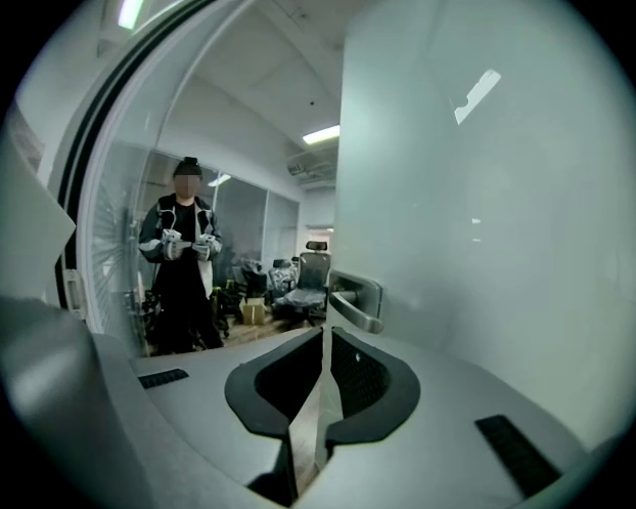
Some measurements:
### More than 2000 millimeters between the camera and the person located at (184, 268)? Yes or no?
No.

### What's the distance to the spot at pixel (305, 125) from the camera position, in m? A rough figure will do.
Around 2.37 meters.

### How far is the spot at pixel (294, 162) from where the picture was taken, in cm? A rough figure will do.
Around 297 centimeters.

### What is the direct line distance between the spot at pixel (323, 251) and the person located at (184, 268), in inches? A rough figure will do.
Around 62 inches.

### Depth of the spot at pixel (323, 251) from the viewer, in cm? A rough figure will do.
Around 204 centimeters.

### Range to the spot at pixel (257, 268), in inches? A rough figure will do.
Around 77 inches.

